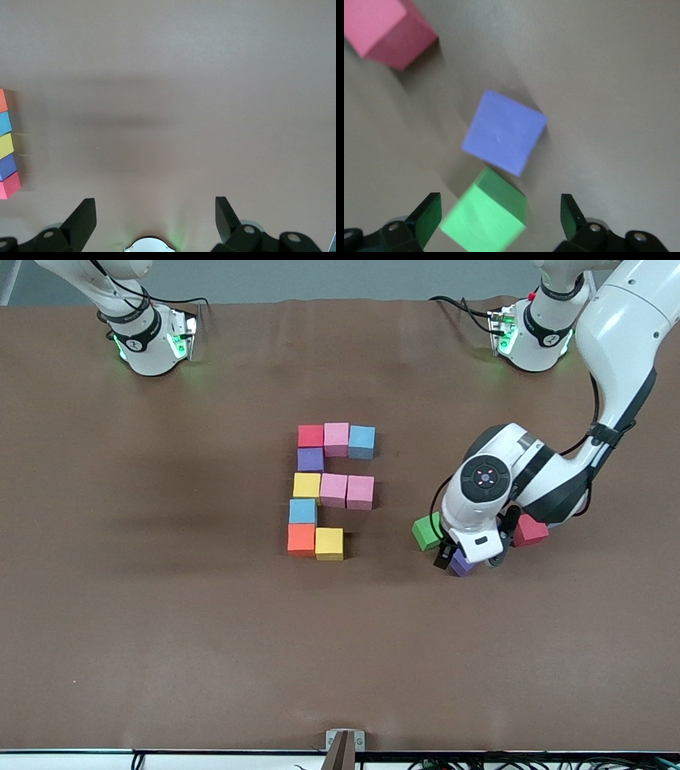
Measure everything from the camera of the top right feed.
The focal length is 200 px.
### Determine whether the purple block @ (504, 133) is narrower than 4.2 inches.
yep

